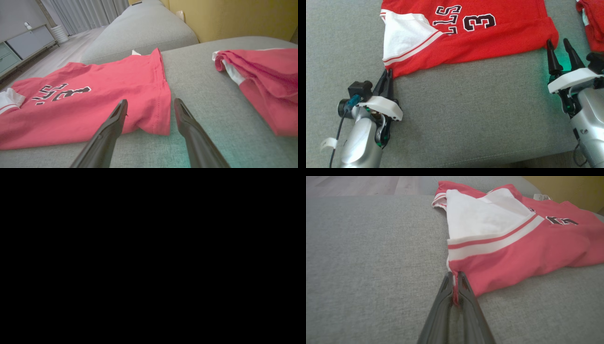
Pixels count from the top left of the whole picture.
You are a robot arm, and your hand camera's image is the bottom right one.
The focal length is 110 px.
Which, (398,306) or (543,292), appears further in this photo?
(543,292)

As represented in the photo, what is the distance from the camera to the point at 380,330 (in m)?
0.073

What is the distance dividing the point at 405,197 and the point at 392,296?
0.199m

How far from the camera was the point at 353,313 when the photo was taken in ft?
0.252

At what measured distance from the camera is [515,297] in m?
0.100

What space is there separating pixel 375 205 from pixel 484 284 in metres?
0.202

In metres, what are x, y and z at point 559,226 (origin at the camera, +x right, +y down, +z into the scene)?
(0.143, -0.052, 0.149)

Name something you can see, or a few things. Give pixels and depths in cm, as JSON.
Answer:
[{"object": "jersey", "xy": [515, 253], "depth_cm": 11.6}]

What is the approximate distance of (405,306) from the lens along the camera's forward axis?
0.084 meters

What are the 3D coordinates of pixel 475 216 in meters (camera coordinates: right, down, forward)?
(0.024, -0.056, 0.131)

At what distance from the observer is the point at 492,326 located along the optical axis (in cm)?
8.3

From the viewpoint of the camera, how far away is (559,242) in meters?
0.130

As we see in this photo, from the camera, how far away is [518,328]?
3.35 inches

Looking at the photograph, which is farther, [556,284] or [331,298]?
[556,284]

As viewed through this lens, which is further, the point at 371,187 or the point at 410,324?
the point at 371,187

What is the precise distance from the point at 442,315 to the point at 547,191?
0.795 meters

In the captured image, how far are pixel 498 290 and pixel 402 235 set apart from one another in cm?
11.8

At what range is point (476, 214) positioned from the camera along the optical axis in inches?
5.20
